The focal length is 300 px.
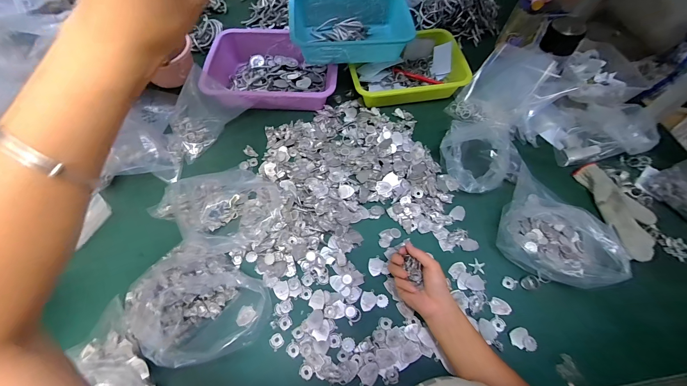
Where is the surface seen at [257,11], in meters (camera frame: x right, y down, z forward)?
(-0.257, -0.542, 0.885)

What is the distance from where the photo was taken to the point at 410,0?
0.942 m

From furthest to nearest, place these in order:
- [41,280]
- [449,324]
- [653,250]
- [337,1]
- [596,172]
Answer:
[337,1] → [596,172] → [653,250] → [449,324] → [41,280]

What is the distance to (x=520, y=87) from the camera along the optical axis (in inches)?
25.82

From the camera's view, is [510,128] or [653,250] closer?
[653,250]

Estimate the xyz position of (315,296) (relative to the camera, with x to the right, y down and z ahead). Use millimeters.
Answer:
(-47, 177, 509)

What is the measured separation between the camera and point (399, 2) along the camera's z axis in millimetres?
709

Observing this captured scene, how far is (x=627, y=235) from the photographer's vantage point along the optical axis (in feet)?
1.779

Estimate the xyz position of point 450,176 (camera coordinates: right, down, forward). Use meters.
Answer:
(0.222, -0.034, 0.615)

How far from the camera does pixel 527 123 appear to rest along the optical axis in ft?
2.165

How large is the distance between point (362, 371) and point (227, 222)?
35.7cm

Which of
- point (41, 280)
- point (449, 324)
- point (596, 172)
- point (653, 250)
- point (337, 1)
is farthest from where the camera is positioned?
point (337, 1)

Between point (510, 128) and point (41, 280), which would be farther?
point (510, 128)

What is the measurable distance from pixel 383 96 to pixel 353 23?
19.7 centimetres

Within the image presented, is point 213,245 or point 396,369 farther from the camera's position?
point 213,245

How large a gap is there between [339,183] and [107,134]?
444mm

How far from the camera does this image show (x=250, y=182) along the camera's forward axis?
0.605 m

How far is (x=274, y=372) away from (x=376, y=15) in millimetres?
922

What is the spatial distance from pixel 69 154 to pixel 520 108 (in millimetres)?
755

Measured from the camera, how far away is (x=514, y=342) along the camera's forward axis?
47.0cm

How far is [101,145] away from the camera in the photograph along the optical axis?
19.3 cm

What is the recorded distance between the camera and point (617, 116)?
24.85 inches

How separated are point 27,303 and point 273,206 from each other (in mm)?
397
